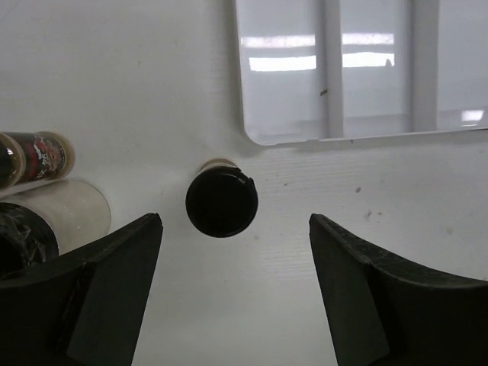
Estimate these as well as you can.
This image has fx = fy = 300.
Of the spice bottle located at (40, 155) and the black cap located at (223, 194), which is a longer way from the camera? Reply in plain English. The farther one is the spice bottle.
Is the black cap located at (223, 194) small enough across to fit a 2 inches opening? Answer yes or no. Yes
distance from camera to the glossy white divided tray located at (334, 69)? Roughly is fine. Reply in plain English. It's roughly 10 inches from the lens.
